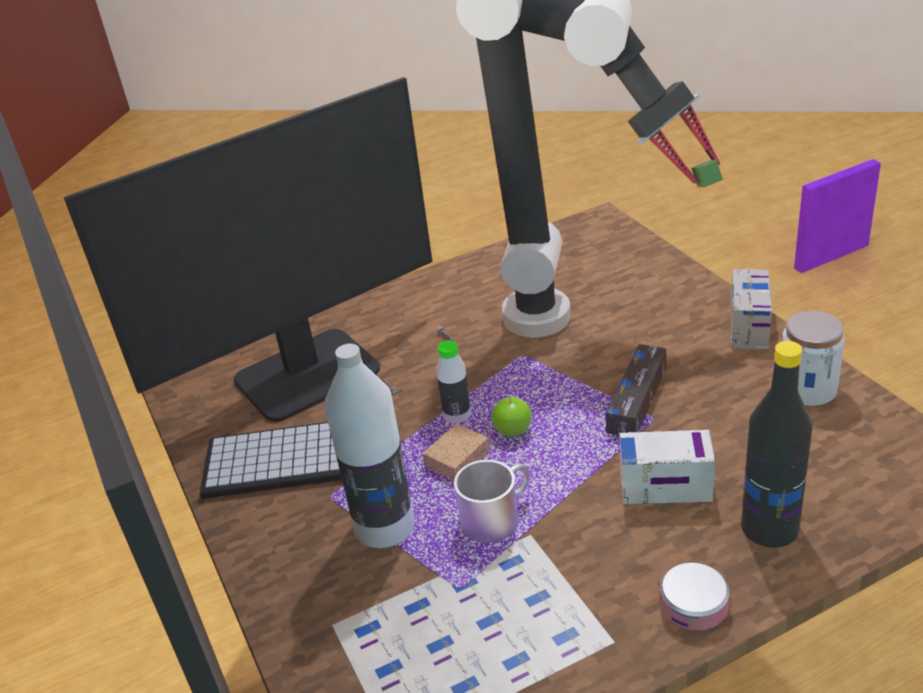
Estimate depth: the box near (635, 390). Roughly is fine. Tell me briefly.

It's 1.6 metres away.

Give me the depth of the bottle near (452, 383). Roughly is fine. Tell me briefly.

I'd estimate 1.6 metres.

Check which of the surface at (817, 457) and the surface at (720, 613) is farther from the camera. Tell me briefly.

The farther one is the surface at (817, 457).

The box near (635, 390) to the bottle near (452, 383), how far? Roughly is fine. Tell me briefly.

Straight line: 0.3 metres.

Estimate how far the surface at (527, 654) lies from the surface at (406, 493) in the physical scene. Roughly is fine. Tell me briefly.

Estimated: 0.3 metres.

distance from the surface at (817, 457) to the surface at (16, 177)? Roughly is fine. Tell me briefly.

Straight line: 1.1 metres.

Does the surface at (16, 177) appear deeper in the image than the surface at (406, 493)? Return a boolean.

False

